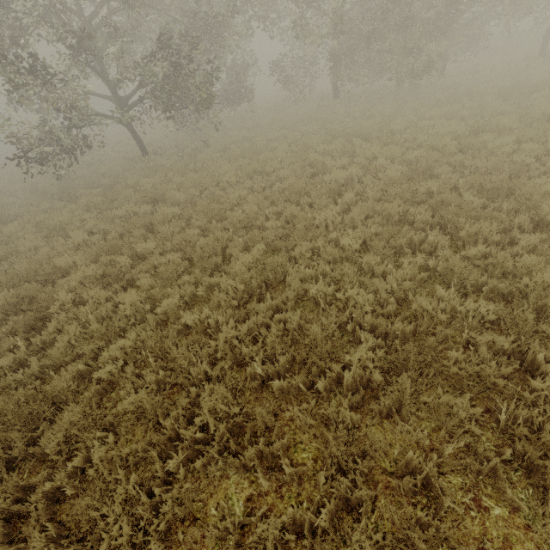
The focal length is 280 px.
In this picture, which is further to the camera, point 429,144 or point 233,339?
point 429,144

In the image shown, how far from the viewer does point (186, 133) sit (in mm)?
20094

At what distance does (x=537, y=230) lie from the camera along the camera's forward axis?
514cm

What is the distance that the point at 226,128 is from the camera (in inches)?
778

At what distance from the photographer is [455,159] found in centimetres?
797

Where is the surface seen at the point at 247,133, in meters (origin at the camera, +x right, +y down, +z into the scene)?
(-1.67, -8.44, 16.42)

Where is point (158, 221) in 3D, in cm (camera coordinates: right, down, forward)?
(-344, -159, 813)

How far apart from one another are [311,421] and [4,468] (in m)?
3.80

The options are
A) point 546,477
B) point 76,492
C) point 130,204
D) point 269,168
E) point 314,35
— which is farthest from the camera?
point 314,35

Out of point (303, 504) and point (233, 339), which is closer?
point (303, 504)

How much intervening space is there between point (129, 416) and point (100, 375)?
964 mm

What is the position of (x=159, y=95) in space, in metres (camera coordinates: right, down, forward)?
(-5.31, -8.24, 12.64)

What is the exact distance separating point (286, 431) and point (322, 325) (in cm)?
150

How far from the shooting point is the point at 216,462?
3172 millimetres

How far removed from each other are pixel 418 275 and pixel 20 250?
10.7 meters

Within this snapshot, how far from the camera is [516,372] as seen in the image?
3.33m

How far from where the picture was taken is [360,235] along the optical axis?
5.74 meters

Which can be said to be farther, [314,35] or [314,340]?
[314,35]

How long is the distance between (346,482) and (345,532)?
1.43 ft

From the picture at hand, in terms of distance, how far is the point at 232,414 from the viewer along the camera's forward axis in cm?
326

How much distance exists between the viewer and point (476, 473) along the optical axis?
2553mm

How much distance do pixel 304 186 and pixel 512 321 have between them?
609 centimetres

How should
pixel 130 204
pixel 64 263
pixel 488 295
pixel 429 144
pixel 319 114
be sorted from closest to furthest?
pixel 488 295, pixel 64 263, pixel 429 144, pixel 130 204, pixel 319 114
